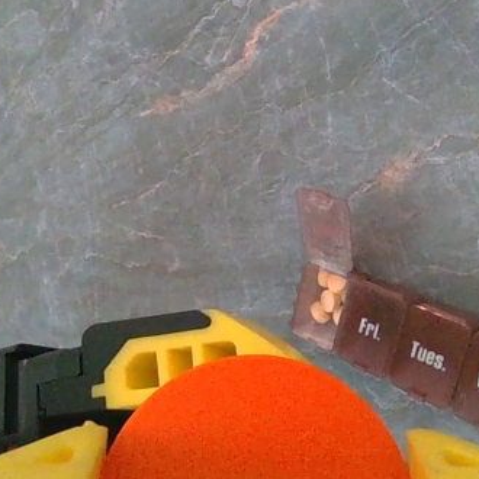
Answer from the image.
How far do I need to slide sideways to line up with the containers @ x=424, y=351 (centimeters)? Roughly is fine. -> right: 7cm
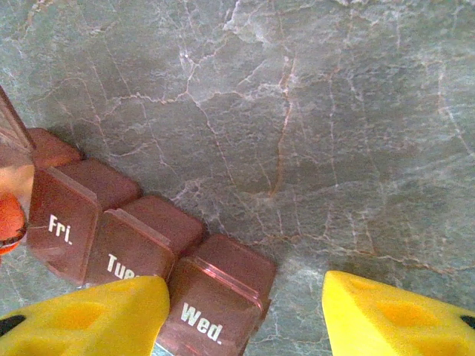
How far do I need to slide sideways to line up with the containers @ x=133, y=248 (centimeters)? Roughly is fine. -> left: 3cm
